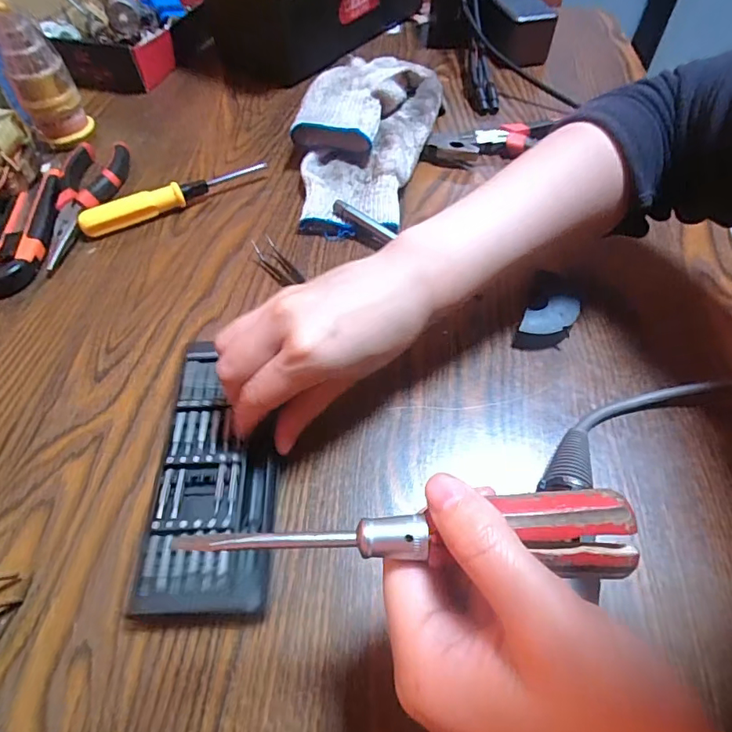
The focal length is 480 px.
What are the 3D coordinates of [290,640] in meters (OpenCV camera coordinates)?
(-0.035, 0.127, 0.220)

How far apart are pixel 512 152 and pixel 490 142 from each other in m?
0.023

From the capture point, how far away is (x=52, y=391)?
0.980ft

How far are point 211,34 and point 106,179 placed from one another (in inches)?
10.96

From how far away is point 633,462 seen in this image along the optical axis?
26.9 centimetres

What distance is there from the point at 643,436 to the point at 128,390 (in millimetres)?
314

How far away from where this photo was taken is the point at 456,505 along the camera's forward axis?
0.139 meters

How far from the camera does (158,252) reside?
379 mm

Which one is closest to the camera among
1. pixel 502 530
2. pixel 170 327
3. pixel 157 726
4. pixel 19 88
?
pixel 502 530

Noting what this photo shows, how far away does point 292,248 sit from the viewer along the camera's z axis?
1.241 feet

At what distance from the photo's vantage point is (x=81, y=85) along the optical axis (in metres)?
0.536

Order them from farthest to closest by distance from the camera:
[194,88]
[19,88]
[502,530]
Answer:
[194,88] → [19,88] → [502,530]

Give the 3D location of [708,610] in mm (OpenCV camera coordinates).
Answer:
(161, 115, 224)

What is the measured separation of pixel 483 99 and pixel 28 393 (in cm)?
47.7

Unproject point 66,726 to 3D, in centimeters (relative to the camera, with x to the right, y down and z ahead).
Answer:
(-12.5, 15.1, 19.9)

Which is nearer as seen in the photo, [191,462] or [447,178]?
[191,462]

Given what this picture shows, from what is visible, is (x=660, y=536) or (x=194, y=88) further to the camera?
(x=194, y=88)

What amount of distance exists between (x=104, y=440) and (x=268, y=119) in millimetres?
374

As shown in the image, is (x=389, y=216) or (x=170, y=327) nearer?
(x=170, y=327)

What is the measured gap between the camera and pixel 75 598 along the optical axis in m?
0.228

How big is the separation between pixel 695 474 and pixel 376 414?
182 mm

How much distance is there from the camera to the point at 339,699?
0.678ft

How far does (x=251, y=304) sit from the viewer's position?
0.344 m
